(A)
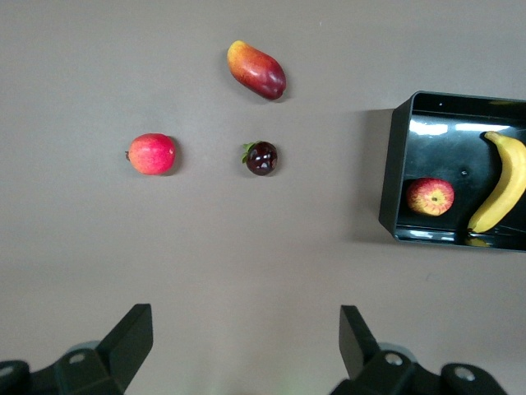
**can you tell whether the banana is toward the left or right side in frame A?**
right

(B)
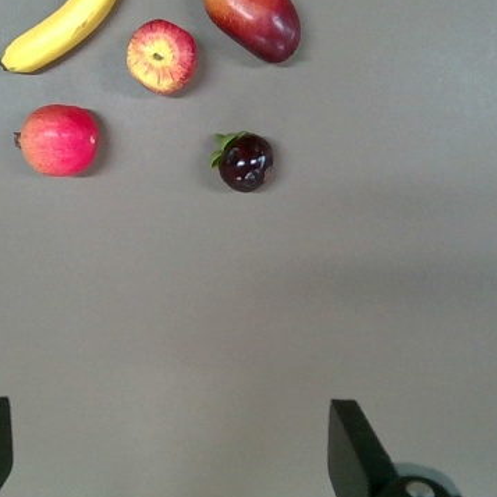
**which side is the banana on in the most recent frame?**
left

